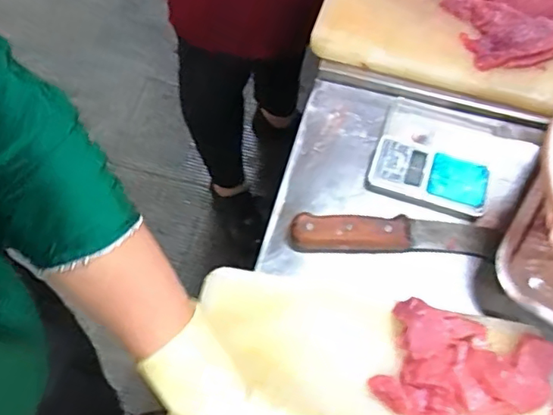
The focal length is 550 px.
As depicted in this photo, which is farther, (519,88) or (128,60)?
(128,60)

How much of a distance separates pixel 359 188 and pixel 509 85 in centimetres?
20.2

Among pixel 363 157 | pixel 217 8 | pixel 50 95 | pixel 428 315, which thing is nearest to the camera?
pixel 50 95

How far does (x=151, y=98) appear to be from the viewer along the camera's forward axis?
1603 millimetres

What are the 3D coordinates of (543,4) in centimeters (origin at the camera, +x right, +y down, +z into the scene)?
(30.3, -23.0, 62.6)

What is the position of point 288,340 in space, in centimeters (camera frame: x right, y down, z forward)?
(1.1, 11.9, 49.3)

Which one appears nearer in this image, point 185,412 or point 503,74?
point 185,412

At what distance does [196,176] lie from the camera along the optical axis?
1.462 m

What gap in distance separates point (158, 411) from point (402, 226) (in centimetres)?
85.5

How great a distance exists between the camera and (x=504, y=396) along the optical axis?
44.1 centimetres

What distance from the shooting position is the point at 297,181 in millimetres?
574

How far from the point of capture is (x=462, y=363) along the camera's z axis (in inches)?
18.16

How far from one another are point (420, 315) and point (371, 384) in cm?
7.0

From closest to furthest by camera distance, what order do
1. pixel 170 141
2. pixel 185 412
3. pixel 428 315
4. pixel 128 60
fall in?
pixel 185 412 < pixel 428 315 < pixel 170 141 < pixel 128 60

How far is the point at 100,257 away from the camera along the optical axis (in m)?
0.347

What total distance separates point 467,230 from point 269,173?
960mm

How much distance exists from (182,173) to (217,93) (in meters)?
0.365

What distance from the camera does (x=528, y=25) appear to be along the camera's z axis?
614 millimetres

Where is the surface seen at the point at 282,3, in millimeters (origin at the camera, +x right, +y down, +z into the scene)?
(9, -279, 755)

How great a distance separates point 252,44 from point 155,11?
1.047 meters

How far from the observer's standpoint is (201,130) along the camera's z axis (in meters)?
1.240

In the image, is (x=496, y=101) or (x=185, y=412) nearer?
(x=185, y=412)

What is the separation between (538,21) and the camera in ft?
2.033
